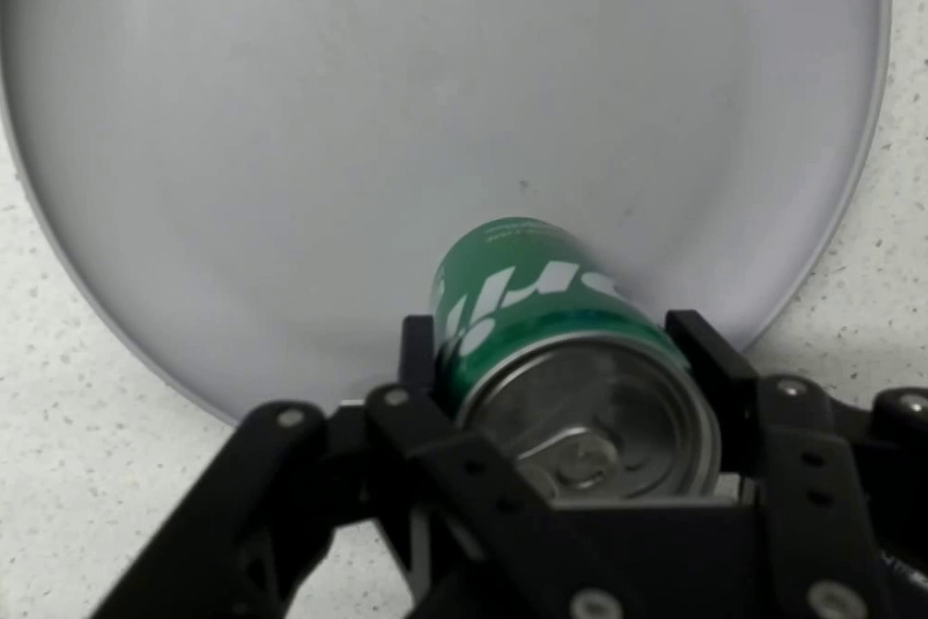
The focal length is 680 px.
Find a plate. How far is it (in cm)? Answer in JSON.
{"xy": [284, 112], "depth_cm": 21.8}
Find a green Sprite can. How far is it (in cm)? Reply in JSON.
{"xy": [563, 370], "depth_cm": 13.6}
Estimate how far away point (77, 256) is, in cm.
22.1
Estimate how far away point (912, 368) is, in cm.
24.3
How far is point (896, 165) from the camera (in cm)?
22.7
